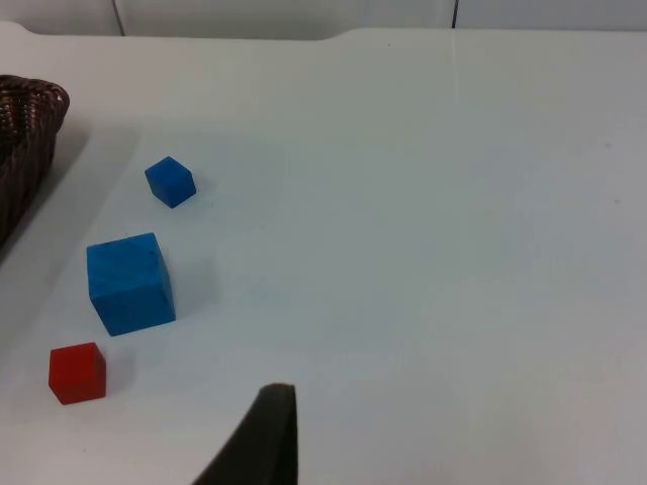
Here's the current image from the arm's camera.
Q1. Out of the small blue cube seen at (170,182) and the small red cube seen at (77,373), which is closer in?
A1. The small red cube is the nearer one.

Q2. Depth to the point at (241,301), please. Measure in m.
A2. I'd say 0.479 metres.

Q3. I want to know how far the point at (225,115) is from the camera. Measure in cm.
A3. Estimated at 63.2 centimetres.

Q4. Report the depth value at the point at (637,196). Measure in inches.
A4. Around 21.4 inches.

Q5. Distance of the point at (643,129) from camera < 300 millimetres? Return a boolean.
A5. False

